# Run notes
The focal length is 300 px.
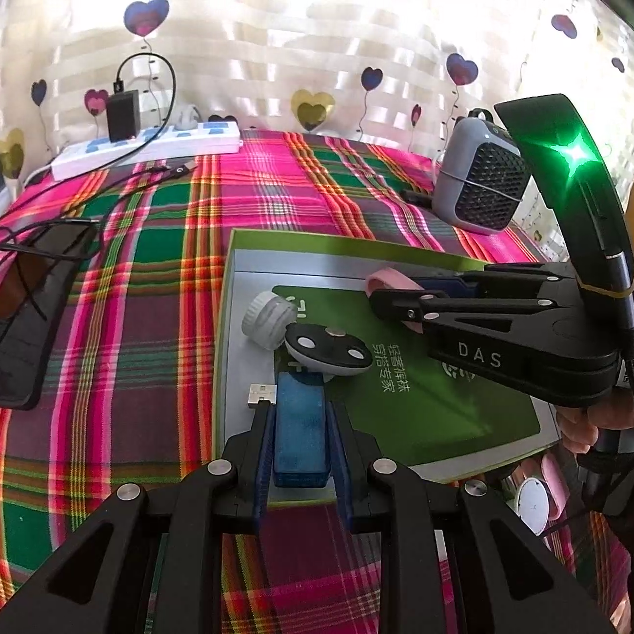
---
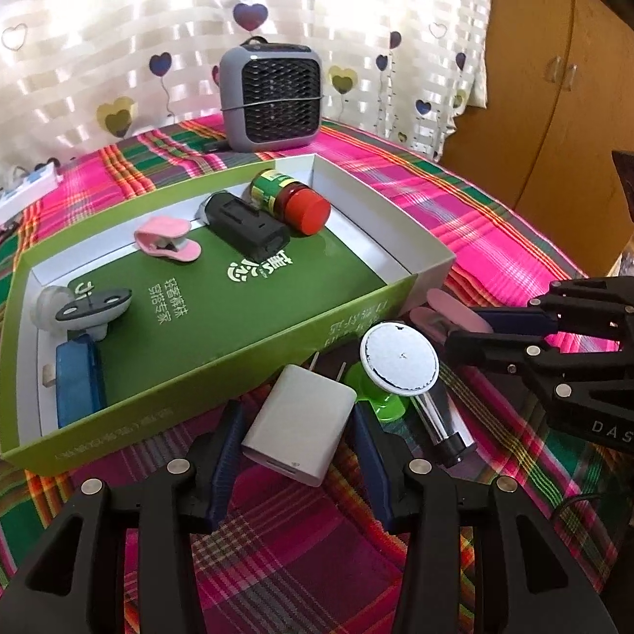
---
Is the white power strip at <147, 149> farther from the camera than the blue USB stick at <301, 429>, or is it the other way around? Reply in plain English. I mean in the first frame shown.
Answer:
It's the white power strip.
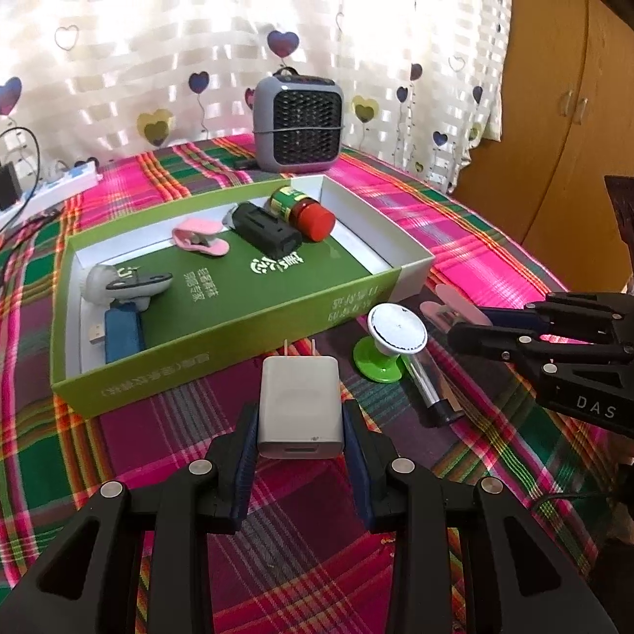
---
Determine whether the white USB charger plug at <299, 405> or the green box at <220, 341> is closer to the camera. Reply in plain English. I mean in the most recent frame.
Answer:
The white USB charger plug is the nearer one.
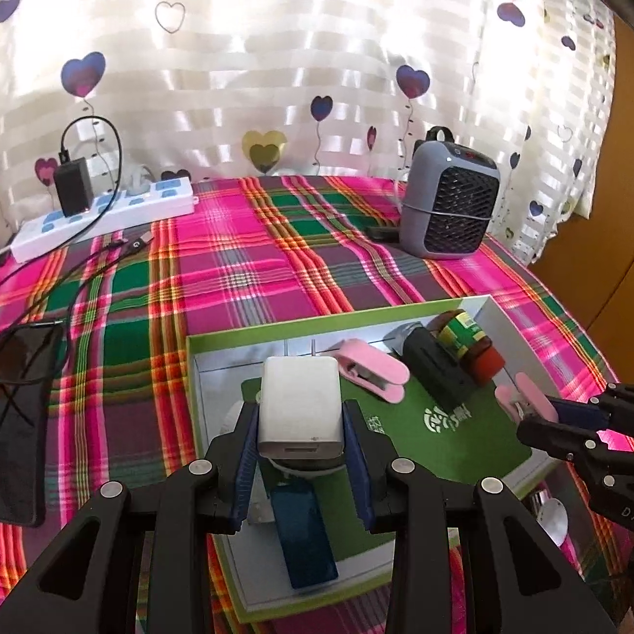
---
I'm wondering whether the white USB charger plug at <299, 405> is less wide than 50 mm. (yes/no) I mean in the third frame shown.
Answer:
yes
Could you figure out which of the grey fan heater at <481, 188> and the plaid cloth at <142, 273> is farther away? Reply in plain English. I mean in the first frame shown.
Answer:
The grey fan heater, by depth.
